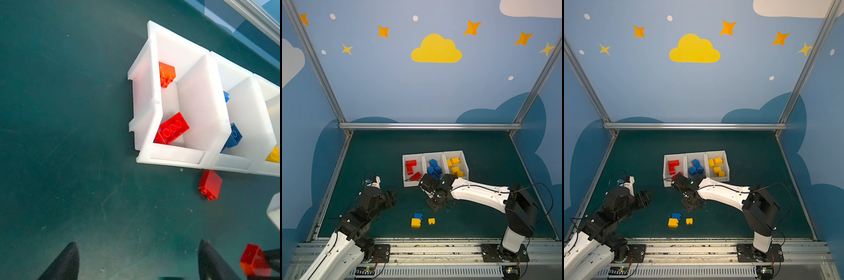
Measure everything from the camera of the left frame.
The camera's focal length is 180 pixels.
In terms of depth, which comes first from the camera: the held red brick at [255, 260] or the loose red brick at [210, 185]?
The held red brick, by the look of it.
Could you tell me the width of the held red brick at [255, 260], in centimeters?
Just about 3.1 cm.
